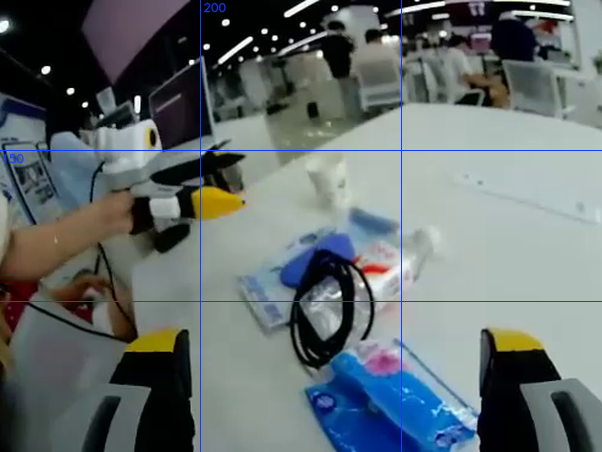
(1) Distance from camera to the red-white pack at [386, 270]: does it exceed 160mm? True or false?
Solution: True.
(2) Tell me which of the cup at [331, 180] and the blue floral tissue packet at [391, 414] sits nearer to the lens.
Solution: The blue floral tissue packet.
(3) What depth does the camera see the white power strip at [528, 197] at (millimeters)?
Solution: 291mm.
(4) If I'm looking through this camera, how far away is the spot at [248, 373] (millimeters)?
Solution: 242mm.
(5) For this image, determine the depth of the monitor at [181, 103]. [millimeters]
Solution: 640mm.
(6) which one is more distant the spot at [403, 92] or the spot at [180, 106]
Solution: The spot at [403, 92].
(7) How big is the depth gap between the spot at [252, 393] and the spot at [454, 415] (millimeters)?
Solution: 86mm.
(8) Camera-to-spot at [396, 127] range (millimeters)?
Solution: 725mm.
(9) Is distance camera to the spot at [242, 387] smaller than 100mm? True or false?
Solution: False.
